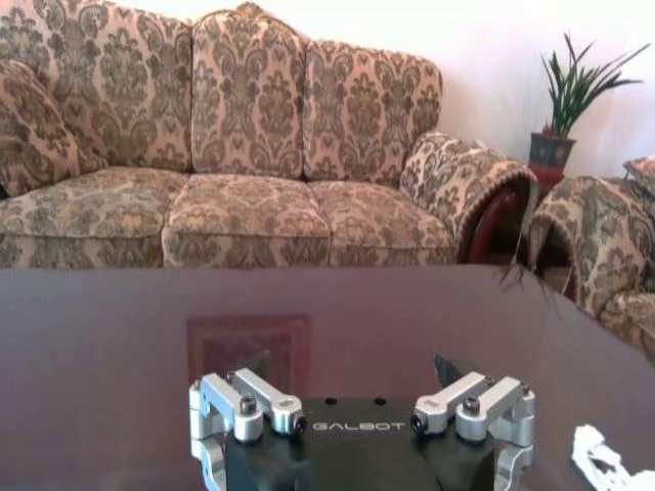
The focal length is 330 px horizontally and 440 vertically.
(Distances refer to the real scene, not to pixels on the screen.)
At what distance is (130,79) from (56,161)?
43.9cm

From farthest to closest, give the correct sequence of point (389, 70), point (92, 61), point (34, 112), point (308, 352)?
point (389, 70) > point (92, 61) > point (34, 112) > point (308, 352)

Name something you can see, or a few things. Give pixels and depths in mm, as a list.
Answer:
- square inlay [246,343]: 572 mm
- wrapper [606,462]: 441 mm

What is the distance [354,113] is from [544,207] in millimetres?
926

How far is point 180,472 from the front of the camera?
38.0cm

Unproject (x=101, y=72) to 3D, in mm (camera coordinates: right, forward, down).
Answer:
(-997, 1438, -580)

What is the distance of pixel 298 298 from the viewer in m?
0.71

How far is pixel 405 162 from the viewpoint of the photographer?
182.6 centimetres

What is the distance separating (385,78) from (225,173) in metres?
0.89

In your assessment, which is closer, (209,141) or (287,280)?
(287,280)

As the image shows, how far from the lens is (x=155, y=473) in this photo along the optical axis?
375 millimetres

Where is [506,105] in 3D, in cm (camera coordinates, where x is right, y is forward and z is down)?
(120.0, 227.0, -74.1)

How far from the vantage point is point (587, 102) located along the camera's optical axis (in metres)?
2.06

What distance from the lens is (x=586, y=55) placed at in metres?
2.31

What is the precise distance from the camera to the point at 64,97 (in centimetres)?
141.1

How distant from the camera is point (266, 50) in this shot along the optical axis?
161.3 centimetres

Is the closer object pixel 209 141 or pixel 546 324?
pixel 546 324

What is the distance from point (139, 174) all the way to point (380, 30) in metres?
1.44
